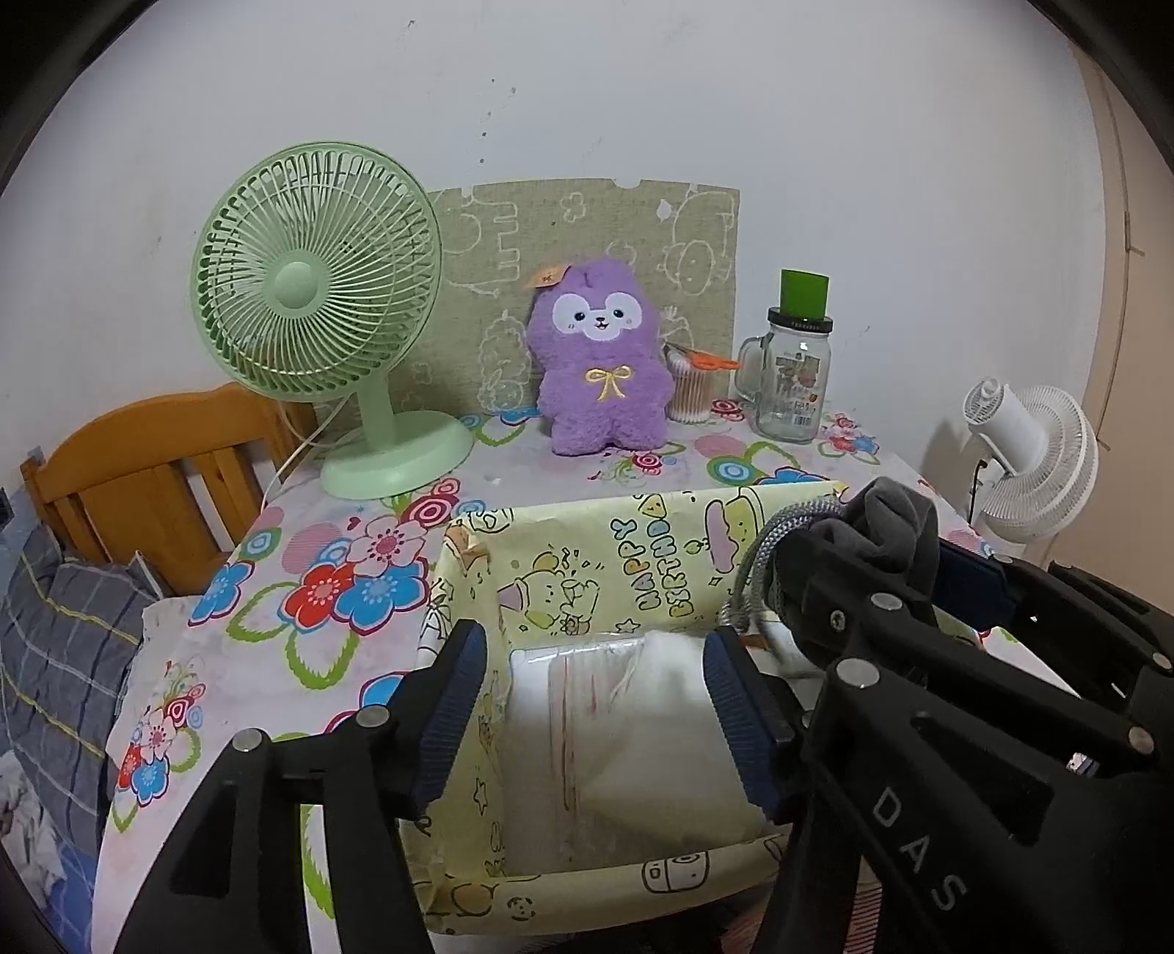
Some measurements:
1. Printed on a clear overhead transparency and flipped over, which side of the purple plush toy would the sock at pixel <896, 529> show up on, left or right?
Left
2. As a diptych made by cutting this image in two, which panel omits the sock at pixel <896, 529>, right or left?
Left
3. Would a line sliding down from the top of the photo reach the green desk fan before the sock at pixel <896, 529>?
Yes
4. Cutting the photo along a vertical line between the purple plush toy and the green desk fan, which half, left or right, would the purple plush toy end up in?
Right
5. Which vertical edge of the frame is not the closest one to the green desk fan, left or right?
Right
